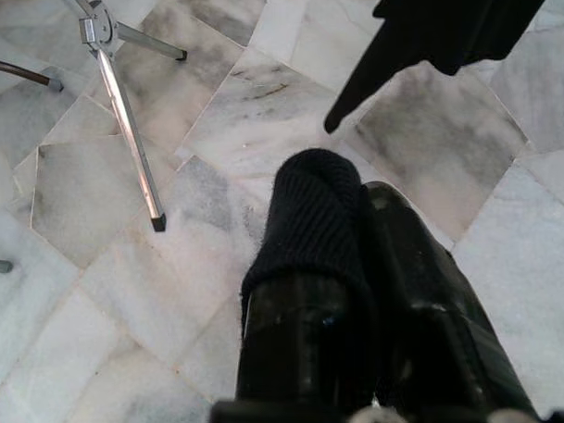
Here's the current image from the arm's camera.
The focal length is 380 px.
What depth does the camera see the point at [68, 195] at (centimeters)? 81.2 cm from the camera.
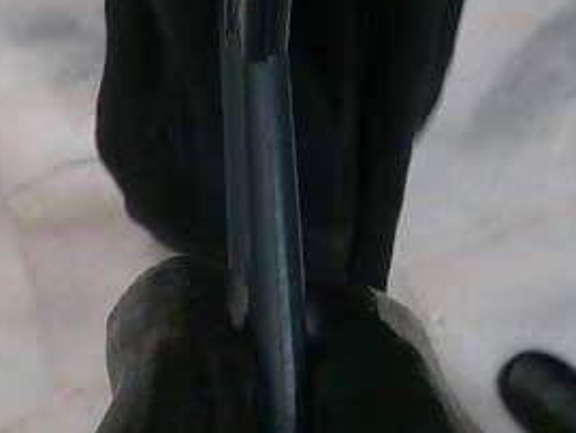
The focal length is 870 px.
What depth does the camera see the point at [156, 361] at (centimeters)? 7.3 cm from the camera.
